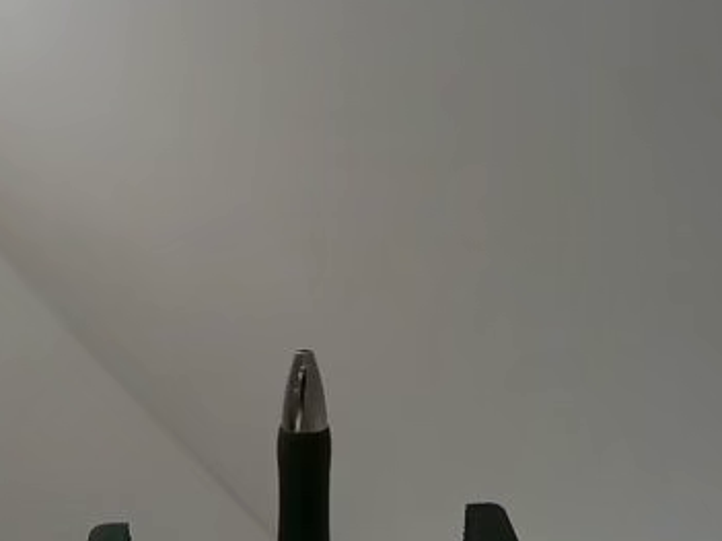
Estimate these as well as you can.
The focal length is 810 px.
Is the pen located at [305, 492] or point [655, 334] the nearer one?
(A) the pen located at [305, 492]
(B) point [655, 334]
A

Tell me the distance from the viewpoint to point [576, 155].
(A) 16.9 cm
(B) 24.2 cm
(C) 34.9 cm
(D) 11.7 cm
C

Where along the depth axis is point [155, 114], counting from the camera?
(A) 31.5 cm
(B) 51.4 cm
B

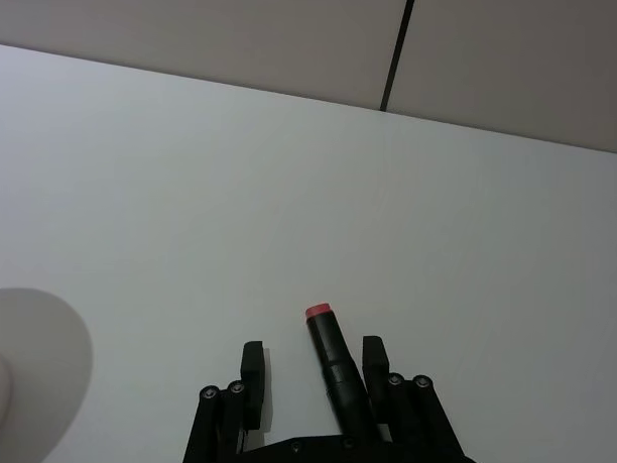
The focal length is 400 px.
Is the dark red-tipped marker located at [329, 352] or point [239, 65] the nearer one?
(A) point [239, 65]
(B) the dark red-tipped marker located at [329, 352]
B

Tell me the distance from the viewpoint to point [78, 323].
(A) 37.9 cm
(B) 136.3 cm
(C) 71.9 cm
(D) 20.0 cm
D

Where along the depth axis is point [381, 188], counting from the camera?
(A) 15.6 cm
(B) 9.7 cm
(C) 25.2 cm
(D) 6.0 cm
C

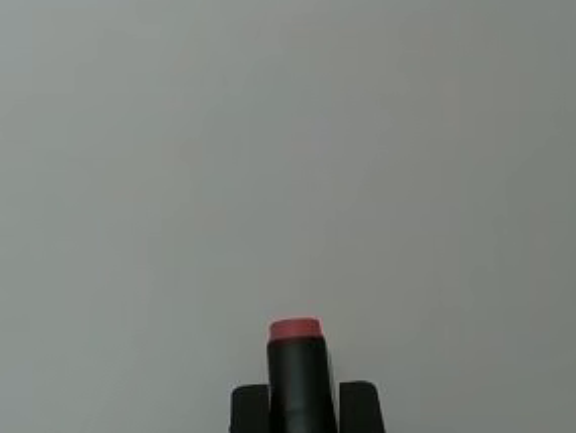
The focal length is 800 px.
Is point [475, 152] or the dark red-tipped stick located at [300, 381] the nearer one?
(A) the dark red-tipped stick located at [300, 381]
(B) point [475, 152]
A

Tell me the distance from the viewpoint to point [106, 326].
(A) 39.2 cm
(B) 10.7 cm
(C) 5.6 cm
(D) 20.5 cm
D

Where along the depth axis is point [423, 138], counting from the camera?
(A) 23.5 cm
(B) 15.8 cm
A

